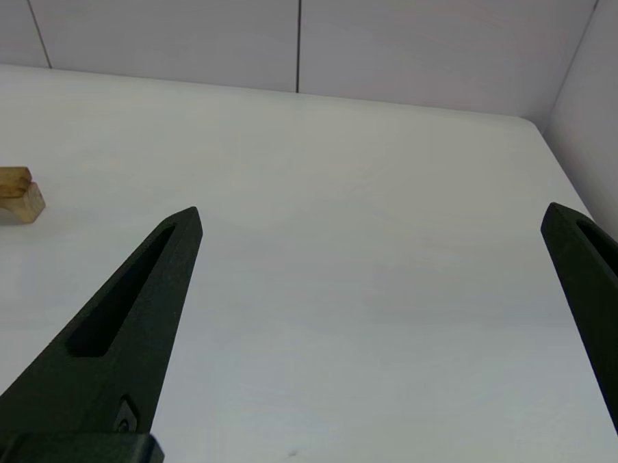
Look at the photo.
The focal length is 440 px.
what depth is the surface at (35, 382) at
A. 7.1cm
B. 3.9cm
A. 7.1cm
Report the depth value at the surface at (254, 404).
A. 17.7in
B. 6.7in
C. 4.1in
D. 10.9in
D. 10.9in
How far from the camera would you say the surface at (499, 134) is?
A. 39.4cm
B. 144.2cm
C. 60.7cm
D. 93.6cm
C. 60.7cm
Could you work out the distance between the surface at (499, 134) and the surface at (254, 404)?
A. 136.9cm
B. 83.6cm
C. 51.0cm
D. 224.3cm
C. 51.0cm
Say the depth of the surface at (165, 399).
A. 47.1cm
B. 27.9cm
B. 27.9cm
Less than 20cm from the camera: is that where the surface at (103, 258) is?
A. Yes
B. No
B. No
